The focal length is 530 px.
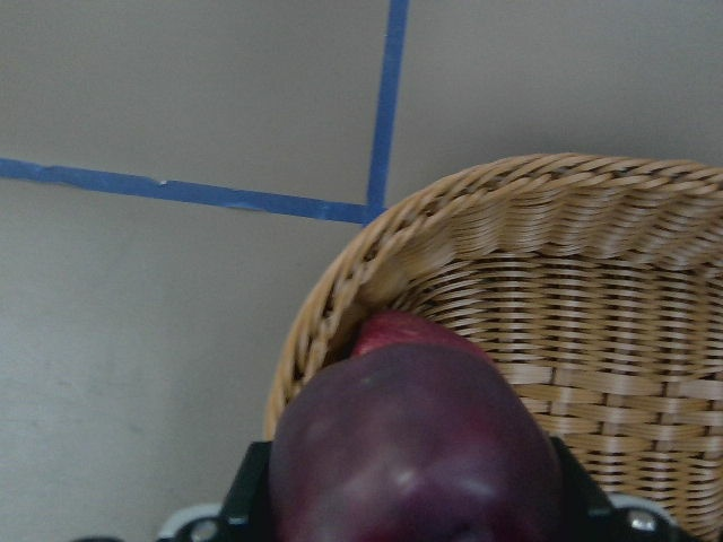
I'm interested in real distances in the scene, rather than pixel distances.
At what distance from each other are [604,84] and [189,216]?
23.1 centimetres

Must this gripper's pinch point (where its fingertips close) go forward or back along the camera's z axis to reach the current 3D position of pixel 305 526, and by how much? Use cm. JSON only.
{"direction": "back", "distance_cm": 2.9}

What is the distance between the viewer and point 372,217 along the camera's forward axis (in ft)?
0.901

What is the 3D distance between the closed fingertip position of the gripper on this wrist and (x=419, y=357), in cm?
3.2

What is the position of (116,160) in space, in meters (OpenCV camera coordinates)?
(-0.121, -0.054, 0.257)

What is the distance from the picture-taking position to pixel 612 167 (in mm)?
223

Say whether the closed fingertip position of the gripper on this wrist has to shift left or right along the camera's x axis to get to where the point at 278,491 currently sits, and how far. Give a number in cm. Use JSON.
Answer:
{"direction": "left", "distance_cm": 3.4}

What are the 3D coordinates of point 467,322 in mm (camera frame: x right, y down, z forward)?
(53, 26, 268)

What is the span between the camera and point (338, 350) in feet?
0.726

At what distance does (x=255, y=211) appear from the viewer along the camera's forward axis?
0.267 metres

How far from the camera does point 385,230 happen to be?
211 millimetres

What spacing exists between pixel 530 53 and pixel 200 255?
0.202 m

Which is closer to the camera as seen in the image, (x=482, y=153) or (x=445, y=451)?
(x=445, y=451)

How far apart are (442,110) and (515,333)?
12.2 cm

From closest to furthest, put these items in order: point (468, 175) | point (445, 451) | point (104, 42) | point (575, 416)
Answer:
point (445, 451) < point (468, 175) < point (104, 42) < point (575, 416)

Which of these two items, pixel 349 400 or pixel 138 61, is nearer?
pixel 349 400

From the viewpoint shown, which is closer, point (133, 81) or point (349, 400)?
point (349, 400)

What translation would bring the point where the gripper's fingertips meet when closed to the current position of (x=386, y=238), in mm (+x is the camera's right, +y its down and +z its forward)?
(-3, -71, 51)

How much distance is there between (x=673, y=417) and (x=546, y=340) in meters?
0.087

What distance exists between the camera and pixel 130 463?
0.886ft

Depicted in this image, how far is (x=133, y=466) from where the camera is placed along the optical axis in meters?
0.270

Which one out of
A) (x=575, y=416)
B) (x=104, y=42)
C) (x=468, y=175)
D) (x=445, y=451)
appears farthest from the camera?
(x=575, y=416)

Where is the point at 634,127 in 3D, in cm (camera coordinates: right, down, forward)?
(14.9, -7.9, 28.9)

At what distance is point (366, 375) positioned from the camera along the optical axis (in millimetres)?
159

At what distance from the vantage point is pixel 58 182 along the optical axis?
254 millimetres

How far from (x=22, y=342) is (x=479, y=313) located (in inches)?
9.00

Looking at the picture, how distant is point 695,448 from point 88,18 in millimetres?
385
